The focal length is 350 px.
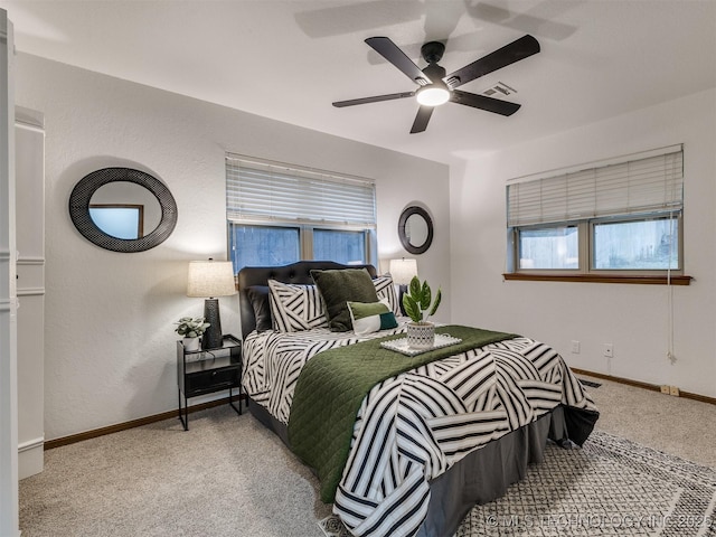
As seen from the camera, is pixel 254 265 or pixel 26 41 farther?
pixel 254 265

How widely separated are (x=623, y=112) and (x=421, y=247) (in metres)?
2.36

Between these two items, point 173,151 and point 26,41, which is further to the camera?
point 173,151

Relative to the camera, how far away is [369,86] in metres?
2.64

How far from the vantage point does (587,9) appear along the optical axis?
6.17ft

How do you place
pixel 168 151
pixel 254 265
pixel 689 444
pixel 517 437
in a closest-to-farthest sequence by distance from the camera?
pixel 517 437, pixel 689 444, pixel 168 151, pixel 254 265

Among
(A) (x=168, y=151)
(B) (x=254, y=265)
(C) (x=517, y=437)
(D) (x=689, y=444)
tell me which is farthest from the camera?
(B) (x=254, y=265)

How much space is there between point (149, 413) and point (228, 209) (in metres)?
1.72

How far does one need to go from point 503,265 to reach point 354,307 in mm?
2446

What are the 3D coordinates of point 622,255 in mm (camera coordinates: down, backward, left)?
(-126, -3406, -2585)

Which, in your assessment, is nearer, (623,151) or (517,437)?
(517,437)

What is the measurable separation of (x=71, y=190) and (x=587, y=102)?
405cm

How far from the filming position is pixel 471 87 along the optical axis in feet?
8.86

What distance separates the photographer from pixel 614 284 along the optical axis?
3.35 metres

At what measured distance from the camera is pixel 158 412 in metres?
2.68

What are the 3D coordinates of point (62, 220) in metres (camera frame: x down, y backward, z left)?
(-0.32, -2.33, 1.98)

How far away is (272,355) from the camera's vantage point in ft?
7.52

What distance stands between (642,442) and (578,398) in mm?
622

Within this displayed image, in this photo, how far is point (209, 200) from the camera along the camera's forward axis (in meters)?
2.93

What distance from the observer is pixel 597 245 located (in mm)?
3574

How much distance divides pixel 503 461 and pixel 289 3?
2.58 metres

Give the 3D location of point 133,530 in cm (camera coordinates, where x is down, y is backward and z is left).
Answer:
(117, -155, 100)

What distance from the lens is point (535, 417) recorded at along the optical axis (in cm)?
181
